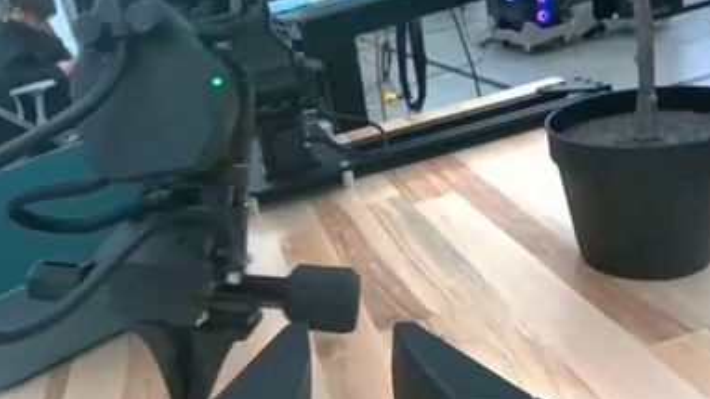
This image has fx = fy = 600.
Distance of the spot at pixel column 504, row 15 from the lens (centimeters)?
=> Its depth is about 518.9 cm.
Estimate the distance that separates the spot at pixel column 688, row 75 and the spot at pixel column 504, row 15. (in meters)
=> I get 1.897 m.
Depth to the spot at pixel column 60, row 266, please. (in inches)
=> 12.4 in or so.
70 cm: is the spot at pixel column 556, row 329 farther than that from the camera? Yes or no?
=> No.
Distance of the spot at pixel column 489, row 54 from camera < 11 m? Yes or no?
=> Yes.
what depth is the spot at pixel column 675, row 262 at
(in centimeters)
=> 40.1 cm, roughly.
